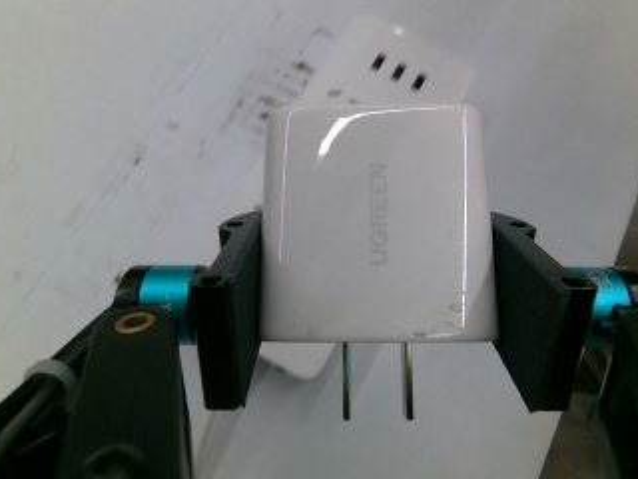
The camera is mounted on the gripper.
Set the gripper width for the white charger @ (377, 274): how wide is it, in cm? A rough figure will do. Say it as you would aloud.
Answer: five centimetres
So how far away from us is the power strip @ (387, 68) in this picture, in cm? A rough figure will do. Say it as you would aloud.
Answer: twenty-six centimetres
